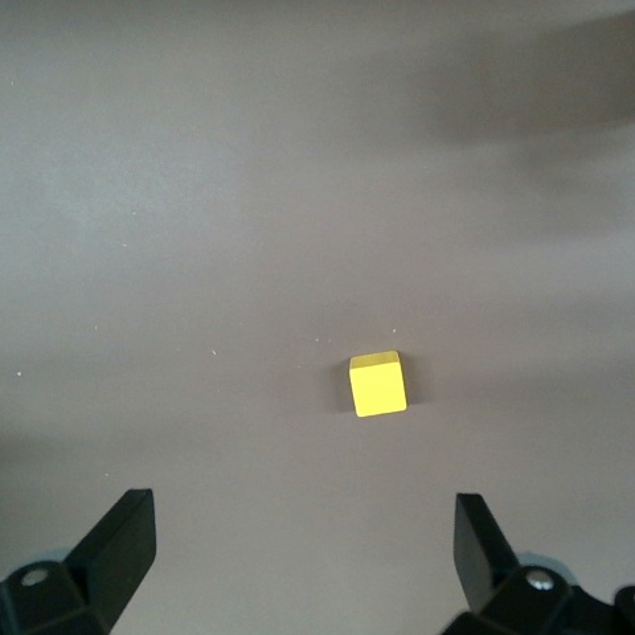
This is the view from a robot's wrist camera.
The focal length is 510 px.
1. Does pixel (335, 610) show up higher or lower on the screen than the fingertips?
Lower
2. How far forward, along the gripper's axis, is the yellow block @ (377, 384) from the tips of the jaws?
321 mm
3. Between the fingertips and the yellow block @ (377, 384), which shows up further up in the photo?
The yellow block @ (377, 384)
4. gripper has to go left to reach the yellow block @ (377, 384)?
No
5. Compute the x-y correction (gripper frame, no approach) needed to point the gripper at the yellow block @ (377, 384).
46 mm to the right, 39 mm down
